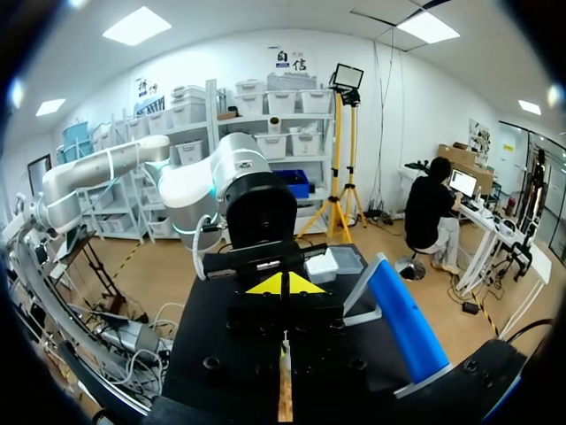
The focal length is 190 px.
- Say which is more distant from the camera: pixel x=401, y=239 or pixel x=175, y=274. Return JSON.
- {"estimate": "pixel x=401, y=239"}
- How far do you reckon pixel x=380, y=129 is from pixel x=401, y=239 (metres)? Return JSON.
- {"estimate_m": 1.48}
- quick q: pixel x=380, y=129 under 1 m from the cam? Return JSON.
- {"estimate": false}
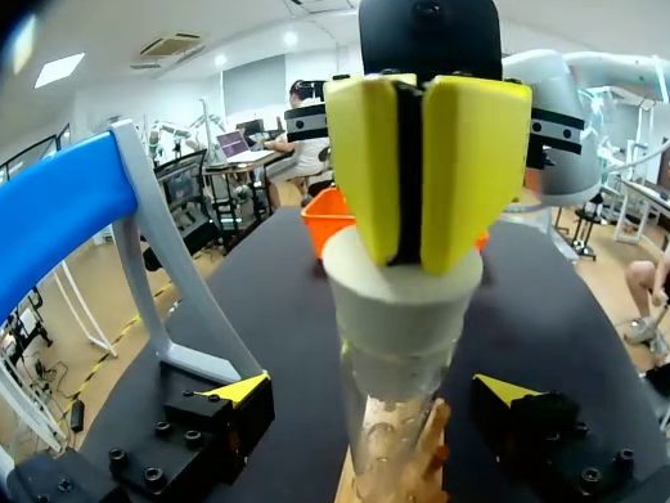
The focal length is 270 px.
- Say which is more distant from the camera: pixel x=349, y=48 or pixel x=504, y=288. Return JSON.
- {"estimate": "pixel x=349, y=48"}
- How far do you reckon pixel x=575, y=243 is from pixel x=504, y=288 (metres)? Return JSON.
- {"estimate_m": 2.50}
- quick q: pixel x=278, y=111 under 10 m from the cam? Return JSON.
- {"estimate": true}
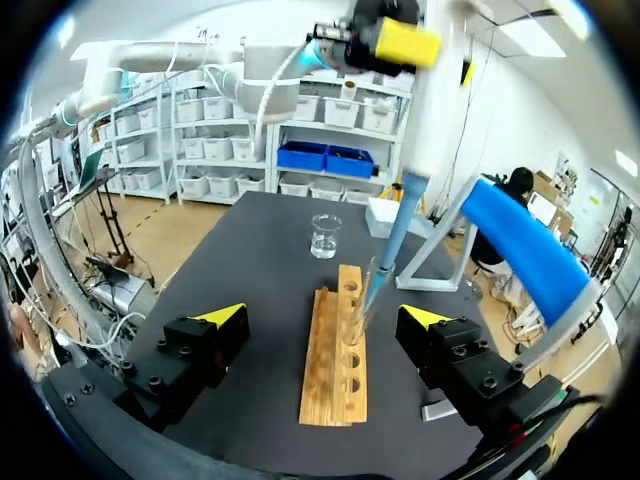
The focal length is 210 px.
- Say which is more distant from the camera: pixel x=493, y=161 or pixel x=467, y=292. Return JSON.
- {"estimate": "pixel x=493, y=161"}
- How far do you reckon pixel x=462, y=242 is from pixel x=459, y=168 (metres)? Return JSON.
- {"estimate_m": 0.92}
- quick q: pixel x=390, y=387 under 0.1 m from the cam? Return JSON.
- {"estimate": false}
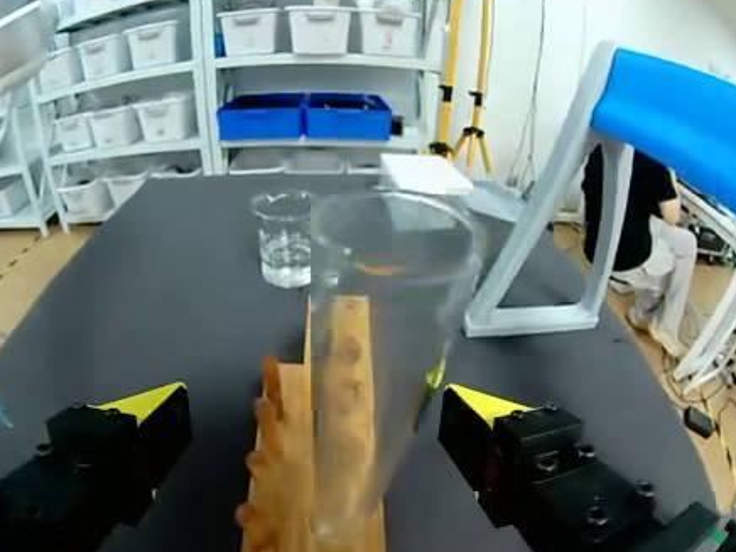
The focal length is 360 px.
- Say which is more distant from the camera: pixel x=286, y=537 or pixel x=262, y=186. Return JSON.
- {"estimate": "pixel x=262, y=186"}
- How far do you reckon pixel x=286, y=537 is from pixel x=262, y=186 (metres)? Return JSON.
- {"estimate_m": 0.52}
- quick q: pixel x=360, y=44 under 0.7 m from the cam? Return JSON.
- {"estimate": false}
